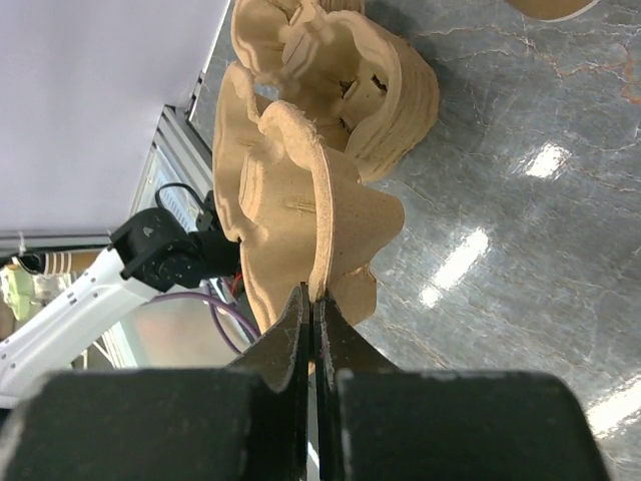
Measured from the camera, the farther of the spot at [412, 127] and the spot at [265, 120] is the spot at [412, 127].
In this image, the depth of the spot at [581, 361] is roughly 27 centimeters.
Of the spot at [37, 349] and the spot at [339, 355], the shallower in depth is the spot at [339, 355].
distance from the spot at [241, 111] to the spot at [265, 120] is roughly 10 centimeters
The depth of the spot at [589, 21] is 26 centimeters.
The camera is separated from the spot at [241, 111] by 26 centimeters.
